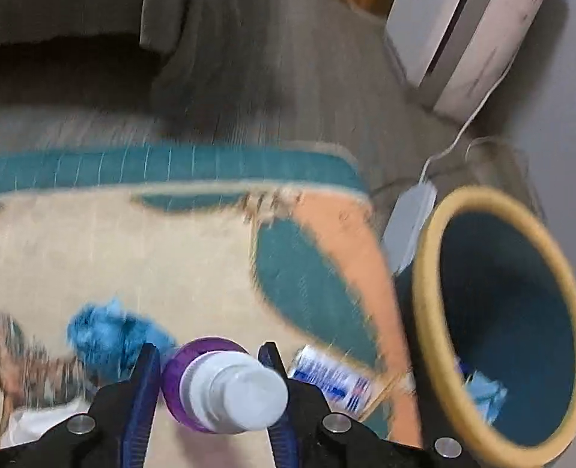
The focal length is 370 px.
1. What depth would a depth sensor at the camera report for pixel x=36, y=305?
roughly 208mm
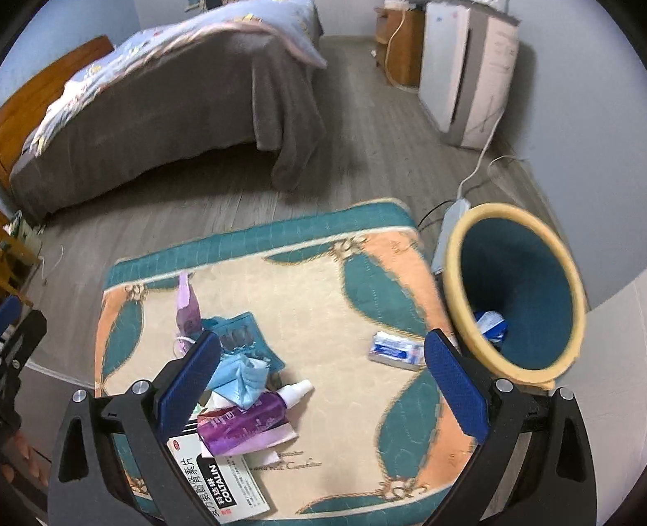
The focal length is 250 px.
2. What depth would a depth sensor at the camera report for pixel x=128, y=268?
roughly 332mm
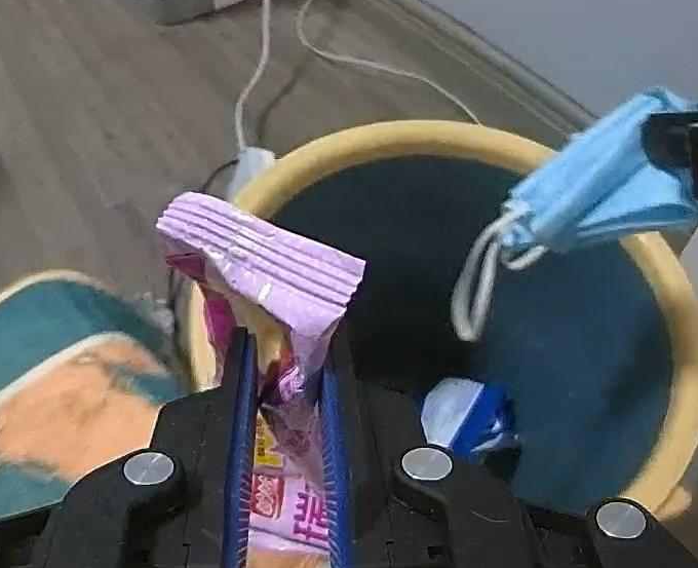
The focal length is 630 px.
3. What depth would a depth sensor at the camera report for pixel x=671, y=196?
roughly 206mm
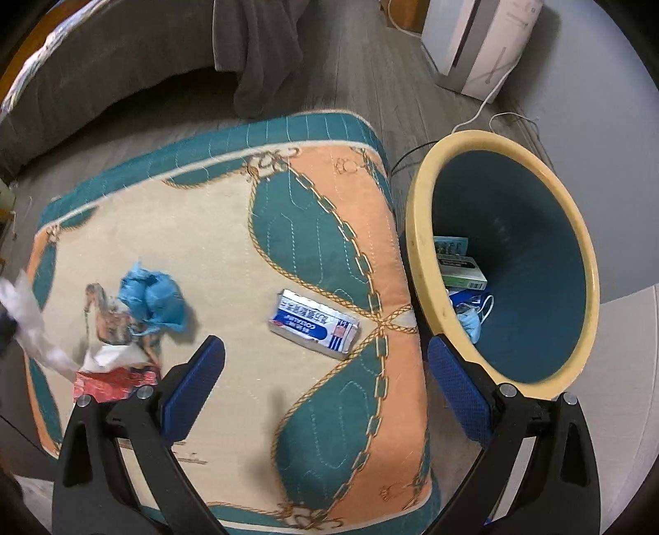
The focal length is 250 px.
4. What depth would a depth sensor at the camera report for pixel x=207, y=170?
roughly 205mm
